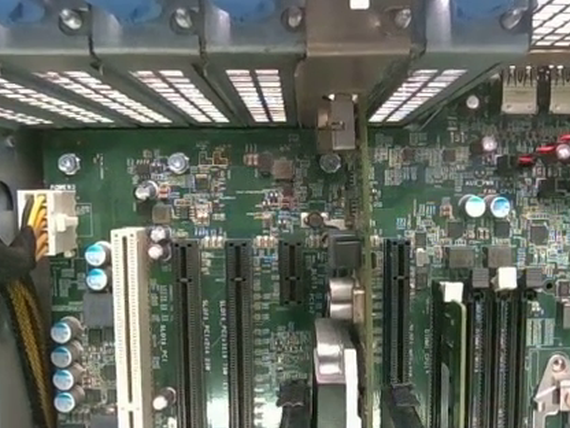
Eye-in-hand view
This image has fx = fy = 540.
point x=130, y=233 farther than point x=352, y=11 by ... 0.10 meters
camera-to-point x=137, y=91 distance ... 0.14 meters
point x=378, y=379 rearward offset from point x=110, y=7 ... 0.12 meters
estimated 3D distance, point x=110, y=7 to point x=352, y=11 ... 0.04 meters
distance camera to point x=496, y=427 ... 0.21 meters
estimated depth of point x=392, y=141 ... 0.21 meters
